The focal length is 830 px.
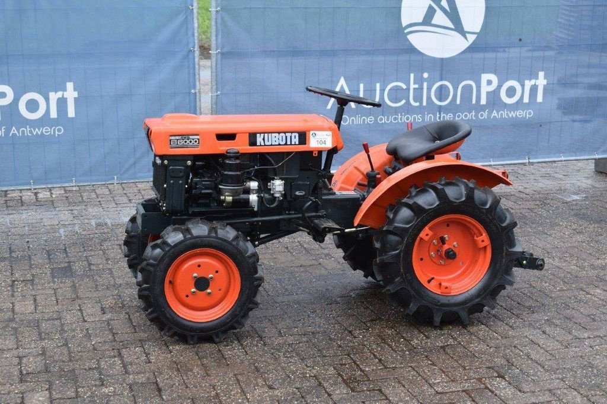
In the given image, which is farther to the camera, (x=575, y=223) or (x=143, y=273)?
(x=575, y=223)

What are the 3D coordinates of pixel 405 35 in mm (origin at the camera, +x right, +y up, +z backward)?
(1003, 1636, -8141)

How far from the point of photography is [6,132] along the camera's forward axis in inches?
294

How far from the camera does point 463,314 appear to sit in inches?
207

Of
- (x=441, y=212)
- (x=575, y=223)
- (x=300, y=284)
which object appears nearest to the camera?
(x=441, y=212)

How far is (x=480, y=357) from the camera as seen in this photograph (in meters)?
4.84

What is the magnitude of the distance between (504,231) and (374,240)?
2.72 ft

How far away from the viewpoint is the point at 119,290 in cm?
584

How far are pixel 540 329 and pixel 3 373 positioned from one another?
322cm

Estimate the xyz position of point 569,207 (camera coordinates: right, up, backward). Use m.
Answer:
(2.64, -0.05, -8.23)

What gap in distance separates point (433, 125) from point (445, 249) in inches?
41.2

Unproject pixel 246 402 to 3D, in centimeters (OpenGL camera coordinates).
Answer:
(-29, -103, -428)

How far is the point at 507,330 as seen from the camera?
523 centimetres

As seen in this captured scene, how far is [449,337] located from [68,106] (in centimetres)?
426

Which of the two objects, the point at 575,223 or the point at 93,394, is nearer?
the point at 93,394

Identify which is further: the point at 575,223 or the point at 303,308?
the point at 575,223

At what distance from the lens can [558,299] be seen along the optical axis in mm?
5770

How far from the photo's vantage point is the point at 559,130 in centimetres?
875

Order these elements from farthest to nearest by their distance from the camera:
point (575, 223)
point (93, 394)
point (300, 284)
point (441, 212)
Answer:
1. point (575, 223)
2. point (300, 284)
3. point (441, 212)
4. point (93, 394)

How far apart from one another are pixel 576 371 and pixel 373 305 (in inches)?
58.1

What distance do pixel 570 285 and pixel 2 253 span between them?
440cm

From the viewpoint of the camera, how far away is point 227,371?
4629 mm

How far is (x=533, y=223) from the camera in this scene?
7652 mm
